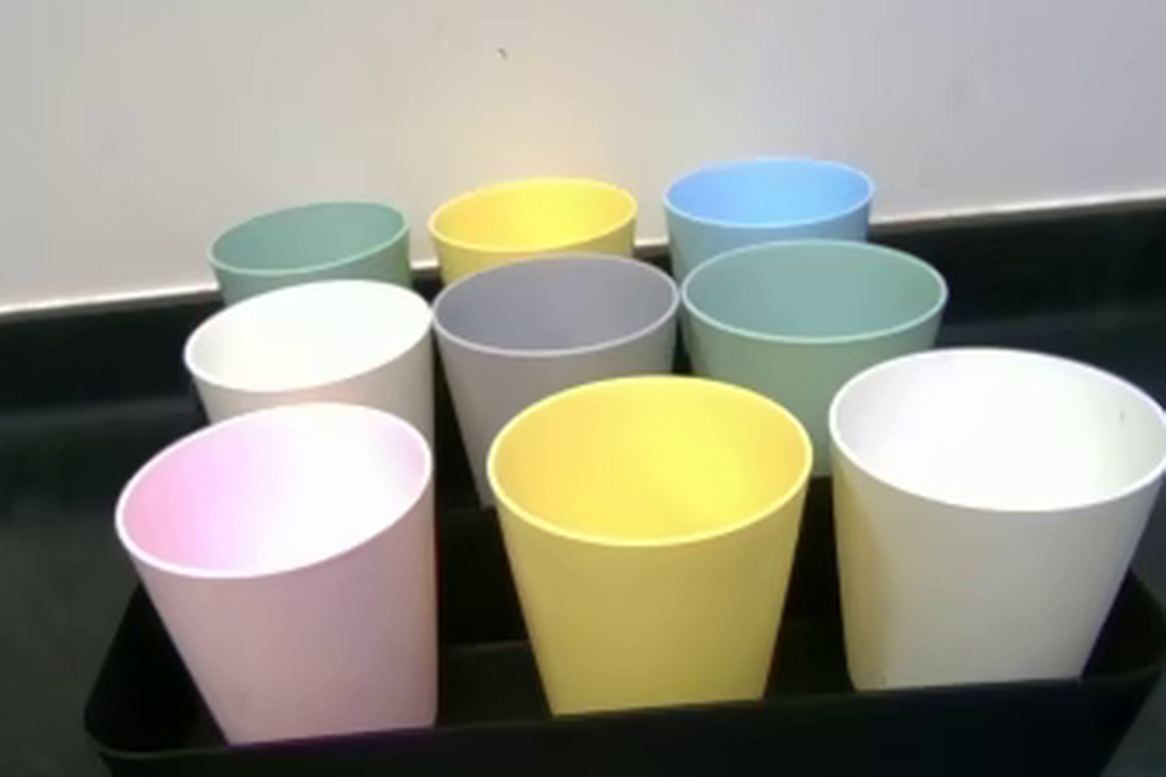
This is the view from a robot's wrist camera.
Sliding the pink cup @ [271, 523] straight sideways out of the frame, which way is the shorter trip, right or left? left
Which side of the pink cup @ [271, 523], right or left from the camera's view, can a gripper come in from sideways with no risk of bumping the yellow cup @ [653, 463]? left
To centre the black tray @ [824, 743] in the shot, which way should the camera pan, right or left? right
